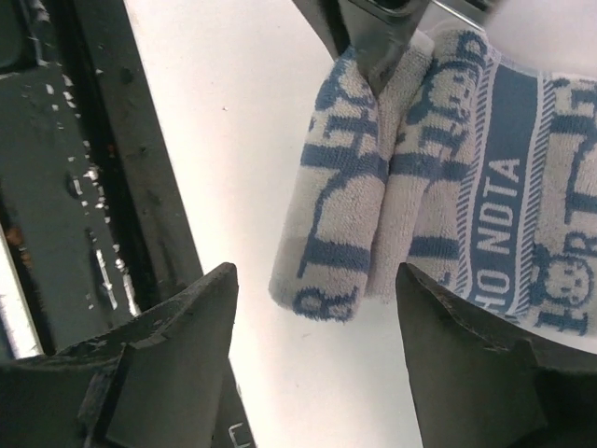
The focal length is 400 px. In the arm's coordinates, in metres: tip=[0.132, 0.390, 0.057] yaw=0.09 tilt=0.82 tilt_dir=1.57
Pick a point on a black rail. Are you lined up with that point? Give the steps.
Black rail: pixel (62, 187)
Where the gripper would land if it went straight down: (315, 265)
Gap right in the image ≈ -0.114 m
Gap up in the image ≈ 0.031 m
Image right, in the arm's axes = (cos(yaw), sin(yaw)) = (cos(0.09), sin(0.09)) = (0.996, 0.090)
Image up, in the arm's axes = (-sin(yaw), cos(yaw)) = (-0.090, 0.996)
Move = gap right × image right + gap up × image up = -0.114 × (0.996, 0.090) + 0.031 × (-0.090, 0.996) = (-0.116, 0.021) m
New position = tip + move = (0.132, 0.390) + (-0.116, 0.021) = (0.016, 0.411) m
Length of the move = √((-0.116)² + 0.021²) = 0.118 m
Lined up (within 0.02 m)? 0.118 ≥ 0.02, so no
